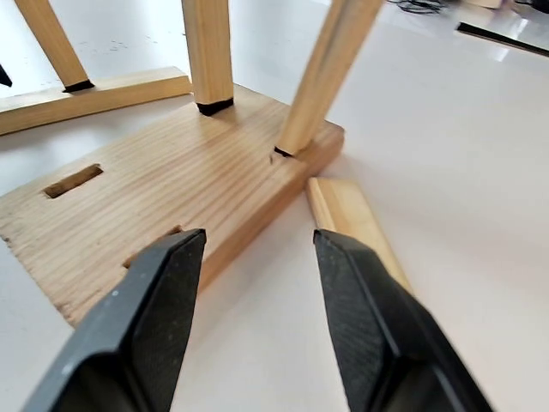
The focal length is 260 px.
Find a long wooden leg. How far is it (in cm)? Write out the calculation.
Position in the image: (207, 16)
Endpoints: (189, 58), (230, 55)
Span in pixels = √((230 - 189)² + (58 - 55)²) = 41 px
Actual span ≈ 3.2 cm
Depth = focal length · actual span / span in pixels = 260 · 3.2 / 41 = 20.3 cm
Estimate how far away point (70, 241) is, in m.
0.14
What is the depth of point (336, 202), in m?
0.17
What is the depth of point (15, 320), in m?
0.14
